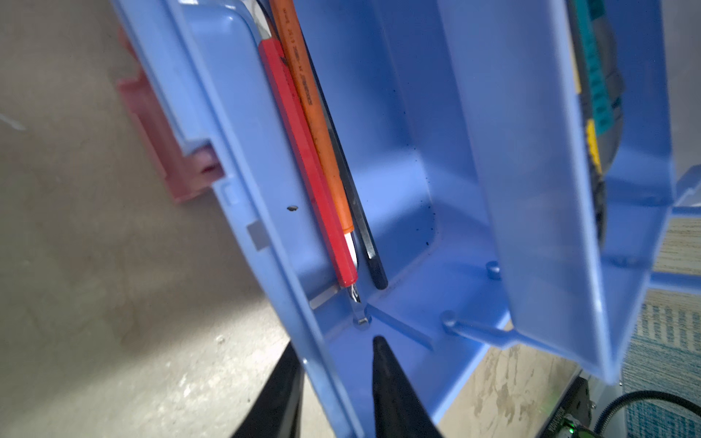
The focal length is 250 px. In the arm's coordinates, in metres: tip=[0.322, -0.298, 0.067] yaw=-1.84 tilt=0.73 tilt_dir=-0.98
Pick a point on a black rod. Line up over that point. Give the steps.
Black rod: at (359, 215)
Where the gripper would land: (289, 314)
Error right in the image ≈ 0.039 m
Error up in the image ≈ 0.052 m
Image right, in the arm's axes = (cos(yaw), sin(yaw)) = (cos(-1.84), sin(-1.84)) = (-0.266, -0.964)
Image up, in the arm's axes = (-sin(yaw), cos(yaw)) = (0.964, -0.266)
Move = error right × image right + error up × image up = 0.039 × (-0.266, -0.964) + 0.052 × (0.964, -0.266) = (0.040, -0.051) m
Target = tip + move = (0.322, -0.298) + (0.040, -0.051) = (0.362, -0.349) m
Length of the move = √(0.040² + (-0.051)²) = 0.065 m
Lined up already (within 0.02 m)? 0.065 ≥ 0.02, so no
